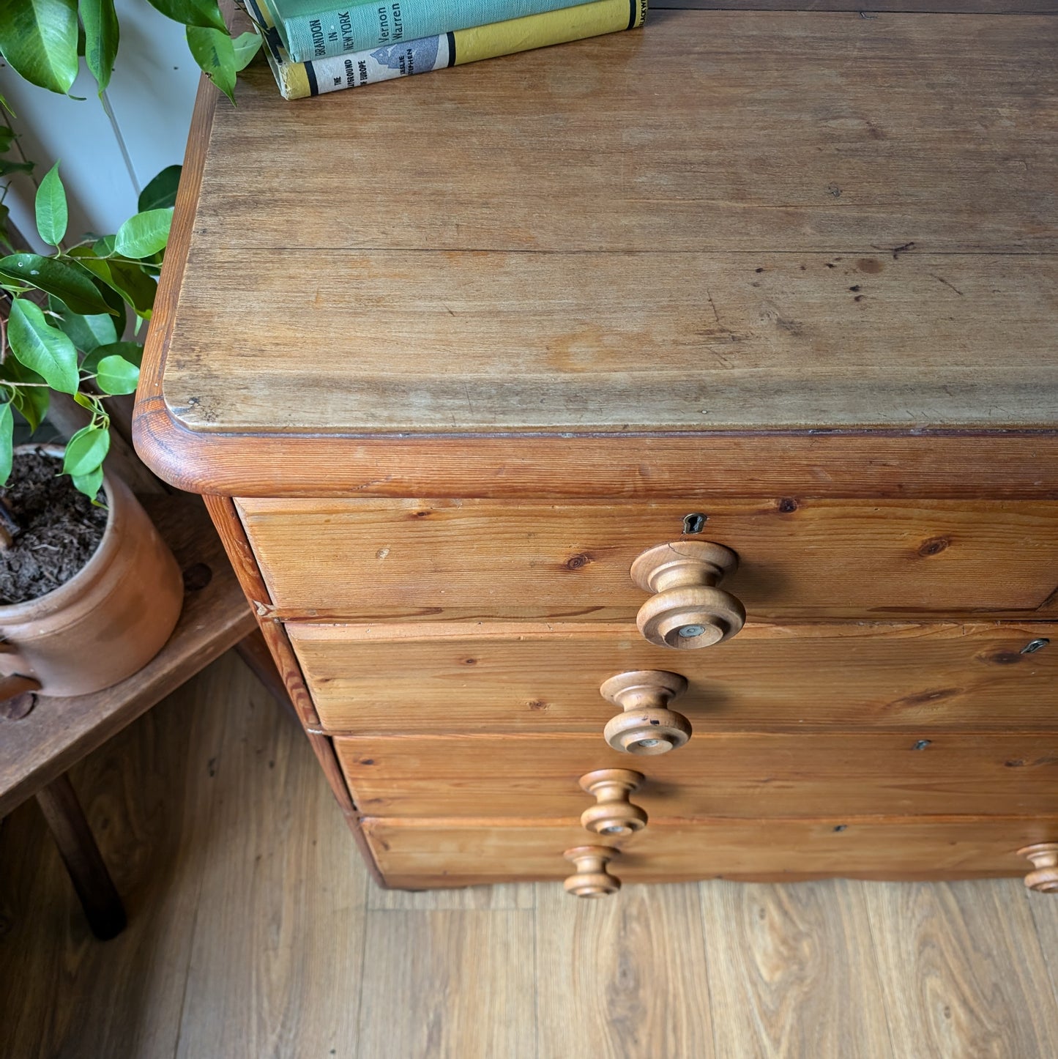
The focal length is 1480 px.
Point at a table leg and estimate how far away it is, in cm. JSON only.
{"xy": [83, 857], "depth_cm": 143.9}
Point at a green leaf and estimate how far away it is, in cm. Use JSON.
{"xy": [42, 346], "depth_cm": 101.5}
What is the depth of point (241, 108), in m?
1.01
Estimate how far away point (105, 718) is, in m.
1.29
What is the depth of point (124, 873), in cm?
157.4
